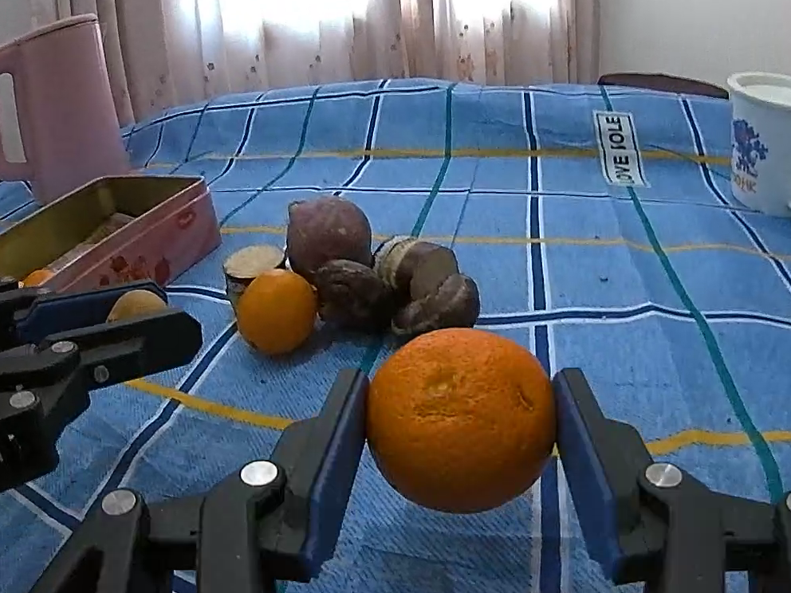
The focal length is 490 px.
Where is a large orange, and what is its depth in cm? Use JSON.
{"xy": [462, 426], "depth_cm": 9.7}
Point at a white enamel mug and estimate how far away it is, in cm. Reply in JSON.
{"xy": [785, 119], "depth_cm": 27.9}
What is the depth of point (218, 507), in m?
0.07
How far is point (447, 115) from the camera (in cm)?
45.1
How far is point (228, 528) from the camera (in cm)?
6.1
